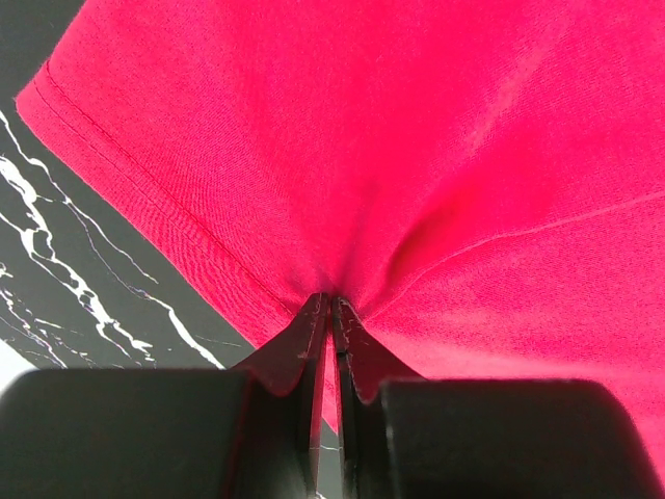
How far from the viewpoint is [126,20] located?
11.2cm

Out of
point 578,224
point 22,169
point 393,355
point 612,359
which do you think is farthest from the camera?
point 22,169

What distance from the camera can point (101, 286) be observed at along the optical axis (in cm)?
19.1

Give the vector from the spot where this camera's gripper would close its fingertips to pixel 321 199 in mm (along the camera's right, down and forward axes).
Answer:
(-2, -36, -22)

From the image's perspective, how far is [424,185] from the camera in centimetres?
11.7

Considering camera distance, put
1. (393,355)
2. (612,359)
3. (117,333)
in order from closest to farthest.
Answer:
1. (393,355)
2. (612,359)
3. (117,333)

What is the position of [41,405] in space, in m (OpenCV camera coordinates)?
(-0.024, 0.012, 0.032)

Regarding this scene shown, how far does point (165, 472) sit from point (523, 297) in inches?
4.84

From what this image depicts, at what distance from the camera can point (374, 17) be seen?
0.314 ft

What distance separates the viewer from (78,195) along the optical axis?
160 millimetres

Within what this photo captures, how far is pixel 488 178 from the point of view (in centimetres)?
11.3

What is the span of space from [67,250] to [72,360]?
3.81 inches

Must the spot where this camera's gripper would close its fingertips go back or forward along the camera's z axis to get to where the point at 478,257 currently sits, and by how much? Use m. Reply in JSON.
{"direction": "back", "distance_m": 0.025}

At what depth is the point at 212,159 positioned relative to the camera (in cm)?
13.1

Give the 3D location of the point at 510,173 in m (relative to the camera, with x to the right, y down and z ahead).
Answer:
(0.048, -0.022, 0.110)

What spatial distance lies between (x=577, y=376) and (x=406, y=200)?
93 mm

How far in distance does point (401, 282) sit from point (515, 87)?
0.217 ft

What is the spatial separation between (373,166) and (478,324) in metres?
0.066

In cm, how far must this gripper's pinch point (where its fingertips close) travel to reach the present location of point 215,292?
4.5

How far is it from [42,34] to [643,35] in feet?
0.531

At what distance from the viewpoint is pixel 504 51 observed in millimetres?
93

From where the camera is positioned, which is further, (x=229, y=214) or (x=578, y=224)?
(x=229, y=214)

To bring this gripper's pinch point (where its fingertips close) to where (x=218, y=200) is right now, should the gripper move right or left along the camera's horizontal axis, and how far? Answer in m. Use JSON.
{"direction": "left", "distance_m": 0.037}

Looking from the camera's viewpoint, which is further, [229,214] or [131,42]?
[229,214]

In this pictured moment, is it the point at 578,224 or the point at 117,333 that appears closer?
the point at 578,224

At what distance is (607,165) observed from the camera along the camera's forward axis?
0.335 feet

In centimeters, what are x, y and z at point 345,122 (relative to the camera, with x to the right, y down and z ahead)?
(0.3, -3.6, 11.2)
